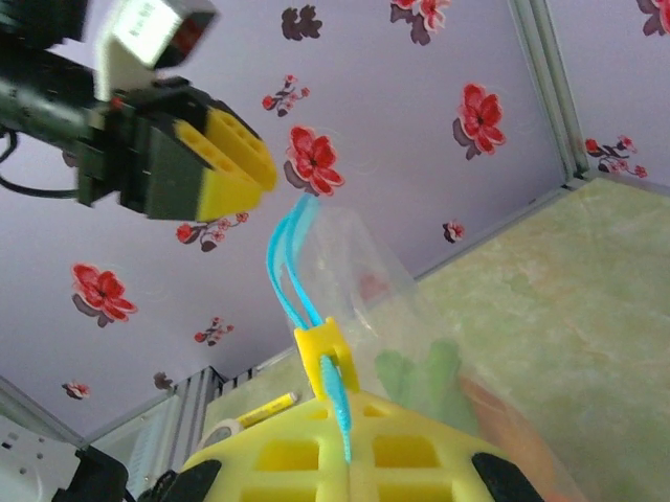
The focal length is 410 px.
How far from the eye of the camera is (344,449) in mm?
66

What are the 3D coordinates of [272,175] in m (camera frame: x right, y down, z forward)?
(-0.045, -0.052, 0.279)

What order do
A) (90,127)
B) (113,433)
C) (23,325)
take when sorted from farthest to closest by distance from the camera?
(113,433)
(23,325)
(90,127)

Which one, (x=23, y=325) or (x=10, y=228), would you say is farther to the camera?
(x=23, y=325)

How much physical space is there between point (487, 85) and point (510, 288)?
0.327 m

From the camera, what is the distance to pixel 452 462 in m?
0.061

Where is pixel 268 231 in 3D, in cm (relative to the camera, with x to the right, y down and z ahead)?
(-11.3, -3.3, 66.5)

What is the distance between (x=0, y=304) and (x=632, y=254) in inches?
35.18

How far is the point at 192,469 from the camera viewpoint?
6.1 cm

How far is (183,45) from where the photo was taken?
0.755 feet

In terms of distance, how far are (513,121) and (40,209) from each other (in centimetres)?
74.4

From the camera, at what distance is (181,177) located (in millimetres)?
228

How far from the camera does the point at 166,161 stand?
22.5 cm

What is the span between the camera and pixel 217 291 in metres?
0.690

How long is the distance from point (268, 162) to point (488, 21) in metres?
0.501

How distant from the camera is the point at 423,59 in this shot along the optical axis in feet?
1.984

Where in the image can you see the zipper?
[285,260]

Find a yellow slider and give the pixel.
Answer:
[328,357]

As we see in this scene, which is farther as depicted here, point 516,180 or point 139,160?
point 516,180
